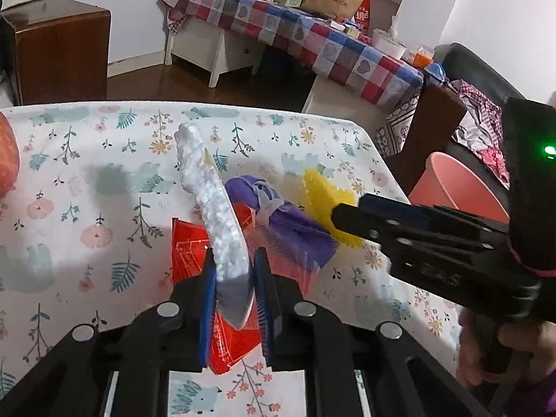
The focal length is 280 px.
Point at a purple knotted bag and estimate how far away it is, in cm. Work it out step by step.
Pixel: (285, 228)
Endpoints: (227, 180), (328, 261)
Size in the image = sqrt((328 - 227)**2 + (261 - 180)**2) = 129 px
True size ~ 10.1 cm
Distance = focal length * true size / size in the image = 280 * 10.1 / 129 = 21.9 cm
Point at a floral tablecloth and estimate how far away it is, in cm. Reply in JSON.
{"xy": [66, 233], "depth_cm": 17.2}
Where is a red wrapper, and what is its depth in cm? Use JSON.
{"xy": [189, 247], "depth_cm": 14.8}
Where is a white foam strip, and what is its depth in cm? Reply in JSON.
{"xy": [212, 204], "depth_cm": 11.8}
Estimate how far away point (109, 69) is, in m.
1.26
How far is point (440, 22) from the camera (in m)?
1.02
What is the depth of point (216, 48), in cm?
130.4
